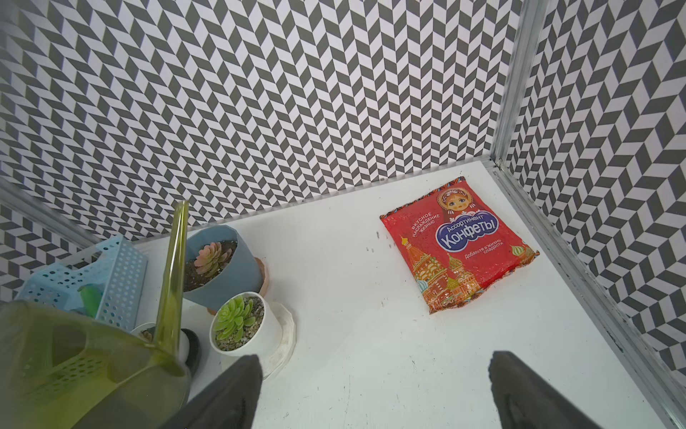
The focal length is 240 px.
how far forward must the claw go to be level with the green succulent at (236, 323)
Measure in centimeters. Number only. 20.6
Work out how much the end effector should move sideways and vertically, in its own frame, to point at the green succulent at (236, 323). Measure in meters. left by 0.199; down by 0.209
